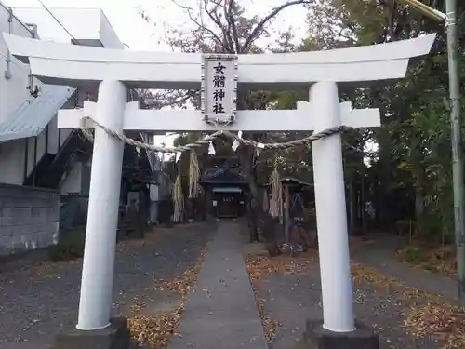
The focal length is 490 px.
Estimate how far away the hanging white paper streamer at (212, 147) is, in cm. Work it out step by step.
Edge pixels: (211, 140), (211, 155)
Actual size ≈ 16.3 cm
Size in the image = 155 - 140 = 15 px
Depth = focal length * actual size / size in the image = 490 * 16.3 / 15 = 532.5 cm
